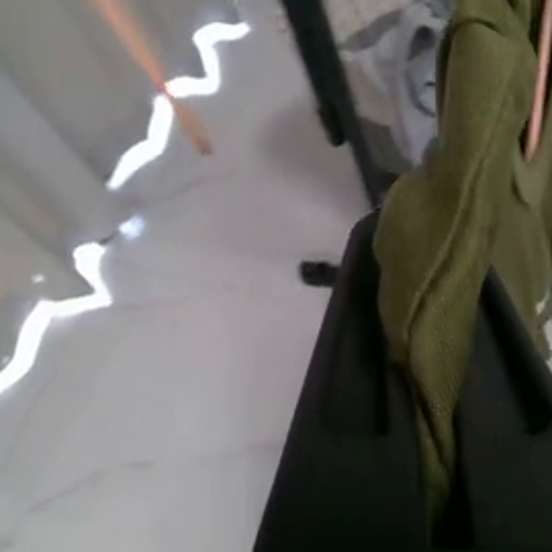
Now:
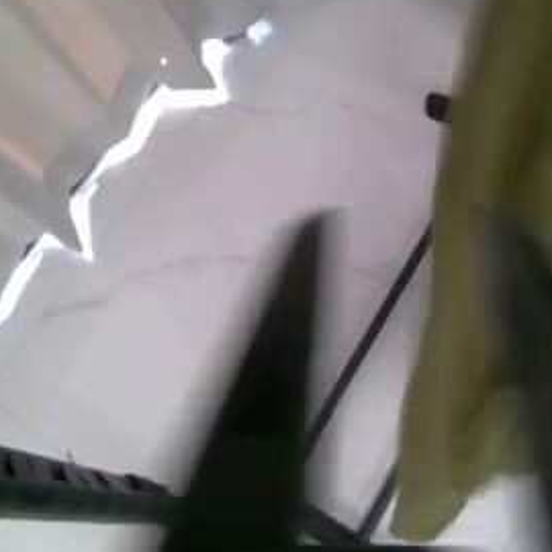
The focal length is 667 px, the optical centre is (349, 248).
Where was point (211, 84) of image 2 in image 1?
[90, 290]
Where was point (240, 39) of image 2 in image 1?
[113, 239]
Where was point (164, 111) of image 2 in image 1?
[50, 322]
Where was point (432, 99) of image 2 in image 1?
[306, 266]
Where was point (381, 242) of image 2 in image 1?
[283, 417]
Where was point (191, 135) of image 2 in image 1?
[79, 341]
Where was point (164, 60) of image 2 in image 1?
[39, 277]
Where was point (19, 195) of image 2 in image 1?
out of view
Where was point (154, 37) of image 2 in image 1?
[23, 261]
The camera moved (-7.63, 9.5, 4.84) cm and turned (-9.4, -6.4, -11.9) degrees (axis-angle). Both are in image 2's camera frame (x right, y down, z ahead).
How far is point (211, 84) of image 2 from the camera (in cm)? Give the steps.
Match in image 1: (90, 290)
Lens distortion: small
With the camera's turn undone = (90, 290) rotated by (9.4, 6.4, 11.9) degrees = (178, 136)
Shift in y = 136 - 84 = 52 px
Pixels from centre = 136 - 248 = -112 px
Depth = (focal length * move down - pixels from centre * move ahead) / shift = (667 * 9.5 - (-112) * 4.84) / 52 = (6336.5 - (-542.08)) / 52 = 6878.58 / 52 = 132.3 cm
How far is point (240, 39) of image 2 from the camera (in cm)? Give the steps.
Match in image 1: (113, 239)
Lens distortion: small
With the camera's turn undone = (113, 239) rotated by (9.4, 6.4, 11.9) degrees = (208, 90)
Shift in y = 90 - 39 = 51 px
Pixels from centre = 90 - 248 = -158 px
Depth = (focal length * move down - pixels from centre * move ahead) / shift = (667 * 9.5 - (-158) * 4.84) / 51 = (6336.5 - (-764.72)) / 51 = 7101.22 / 51 = 139.2 cm
